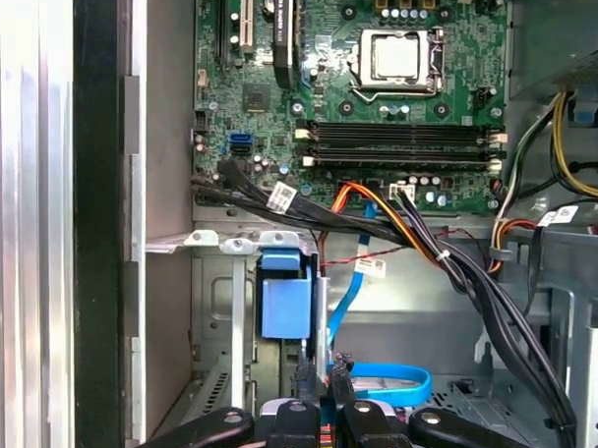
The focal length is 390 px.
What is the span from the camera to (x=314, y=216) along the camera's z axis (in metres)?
0.246

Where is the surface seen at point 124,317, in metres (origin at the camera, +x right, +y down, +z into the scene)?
(-0.072, 0.039, 0.159)

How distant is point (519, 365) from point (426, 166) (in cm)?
15.3

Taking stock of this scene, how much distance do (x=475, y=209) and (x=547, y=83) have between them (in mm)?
102

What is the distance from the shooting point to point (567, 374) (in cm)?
22.6

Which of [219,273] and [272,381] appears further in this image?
[219,273]

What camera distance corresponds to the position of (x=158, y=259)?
0.818 ft

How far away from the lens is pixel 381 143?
302 millimetres

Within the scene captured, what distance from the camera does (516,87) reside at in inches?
12.08

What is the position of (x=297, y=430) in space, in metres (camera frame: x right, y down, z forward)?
(0.000, 0.056, 0.104)

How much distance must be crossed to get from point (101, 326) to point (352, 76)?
0.250 m

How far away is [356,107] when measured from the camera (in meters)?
0.307

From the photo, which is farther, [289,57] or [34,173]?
[34,173]

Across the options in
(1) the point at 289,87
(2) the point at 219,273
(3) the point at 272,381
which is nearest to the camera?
(3) the point at 272,381

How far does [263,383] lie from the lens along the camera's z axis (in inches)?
6.99

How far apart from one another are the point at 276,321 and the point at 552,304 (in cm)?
25.7

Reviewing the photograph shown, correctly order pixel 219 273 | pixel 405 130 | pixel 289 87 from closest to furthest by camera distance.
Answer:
pixel 289 87 → pixel 405 130 → pixel 219 273

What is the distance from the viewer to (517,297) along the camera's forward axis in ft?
0.851

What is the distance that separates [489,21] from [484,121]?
79 millimetres

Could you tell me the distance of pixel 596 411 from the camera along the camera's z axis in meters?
0.167

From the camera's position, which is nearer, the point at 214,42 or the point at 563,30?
the point at 563,30

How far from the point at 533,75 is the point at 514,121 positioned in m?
0.040

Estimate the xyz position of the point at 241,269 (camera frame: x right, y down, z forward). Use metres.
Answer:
(-0.026, 0.020, 0.173)
